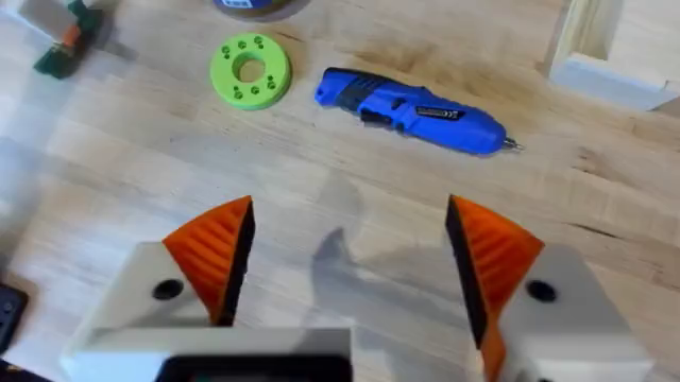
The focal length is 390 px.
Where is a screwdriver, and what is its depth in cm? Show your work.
Pixel: (409, 106)
Edges: (320, 81), (515, 143)
Apparent size = √((515 − 320)² + (143 − 81)²) = 205 px
True size ≈ 22.4 cm
Depth = focal length × true size / apparent size = 390 × 22.4 / 205 = 42.6 cm
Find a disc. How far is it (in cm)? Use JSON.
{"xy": [252, 72], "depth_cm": 45.5}
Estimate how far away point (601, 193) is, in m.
0.42
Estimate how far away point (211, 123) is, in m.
0.45
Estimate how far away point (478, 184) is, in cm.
42.7
